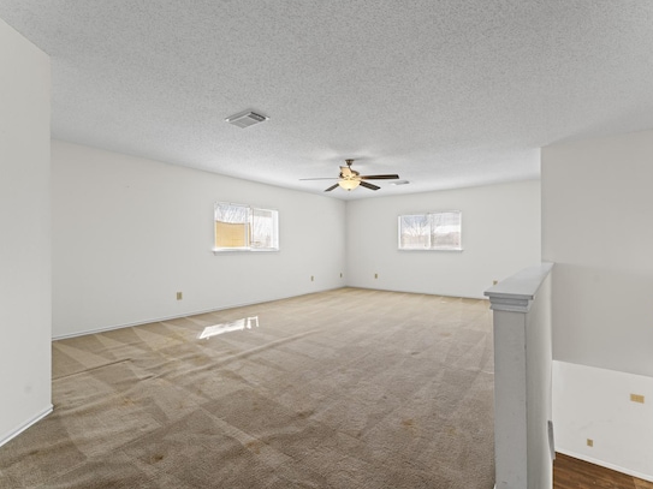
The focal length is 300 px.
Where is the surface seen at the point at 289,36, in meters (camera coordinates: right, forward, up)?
(-0.22, 1.81, 1.26)

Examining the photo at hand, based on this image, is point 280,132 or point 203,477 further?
point 280,132

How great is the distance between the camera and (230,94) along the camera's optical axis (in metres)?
2.54

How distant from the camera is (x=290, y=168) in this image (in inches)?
197

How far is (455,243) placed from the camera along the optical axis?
6798mm

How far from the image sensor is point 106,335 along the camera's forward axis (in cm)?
398

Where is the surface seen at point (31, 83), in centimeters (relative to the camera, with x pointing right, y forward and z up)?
(-192, 202, 105)

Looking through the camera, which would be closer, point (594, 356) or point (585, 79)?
point (585, 79)

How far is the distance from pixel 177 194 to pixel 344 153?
284 cm

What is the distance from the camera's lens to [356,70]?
215 cm

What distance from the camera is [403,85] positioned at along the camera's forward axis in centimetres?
237

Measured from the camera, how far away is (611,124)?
3.07 meters

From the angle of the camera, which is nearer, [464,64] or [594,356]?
[464,64]

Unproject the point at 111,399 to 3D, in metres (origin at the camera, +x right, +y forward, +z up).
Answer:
(-1.64, 2.35, -1.19)

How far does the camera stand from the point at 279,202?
6.68 meters

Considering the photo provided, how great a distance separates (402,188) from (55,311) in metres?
6.18

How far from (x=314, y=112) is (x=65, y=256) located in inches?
143

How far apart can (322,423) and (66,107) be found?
3616 millimetres

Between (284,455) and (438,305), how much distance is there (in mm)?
4789

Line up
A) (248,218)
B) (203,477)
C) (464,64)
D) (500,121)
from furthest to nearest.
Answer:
(248,218)
(500,121)
(464,64)
(203,477)

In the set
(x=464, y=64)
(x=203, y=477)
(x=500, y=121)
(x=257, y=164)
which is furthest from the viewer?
(x=257, y=164)

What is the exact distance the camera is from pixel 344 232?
333 inches

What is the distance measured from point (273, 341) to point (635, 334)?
13.8ft
